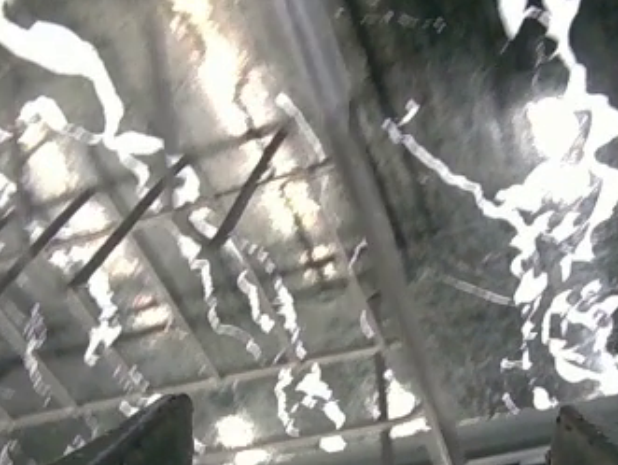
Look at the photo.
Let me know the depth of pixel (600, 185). 8 in
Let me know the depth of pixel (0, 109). 9 in
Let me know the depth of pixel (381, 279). 10 in
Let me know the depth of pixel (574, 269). 9 in
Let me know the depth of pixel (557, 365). 10 in
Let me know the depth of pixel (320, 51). 8 in
